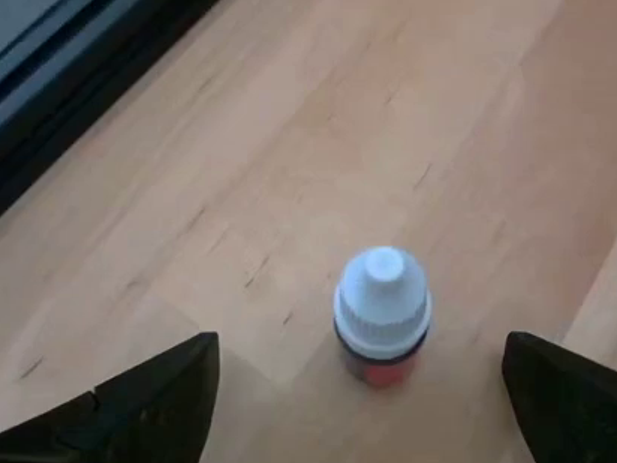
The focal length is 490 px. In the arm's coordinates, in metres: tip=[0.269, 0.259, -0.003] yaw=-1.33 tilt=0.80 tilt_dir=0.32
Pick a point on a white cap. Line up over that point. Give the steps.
White cap: pixel (384, 298)
Spot straight below the gripper: (368, 353)
Error right in the picture ≈ 0.003 m
Error up in the picture ≈ -0.002 m
Picture right, in the arm's axes = (cos(yaw), sin(yaw)) = (cos(-1.33), sin(-1.33)) = (0.238, -0.971)
Picture up, in the arm's axes = (-sin(yaw), cos(yaw)) = (0.971, 0.238)
Move = error right · picture right + error up · picture up = 0.003 · (0.238, -0.971) + (-0.002) · (0.971, 0.238) = (-0.001, -0.003) m
Goal = tip + move = (0.269, 0.259) + (-0.001, -0.003) = (0.268, 0.256) m
Distance to move = √((-0.001)² + (-0.003)²) = 0.003 m
Lined up before moving (within 0.02 m)? 0.003 < 0.02, so yes
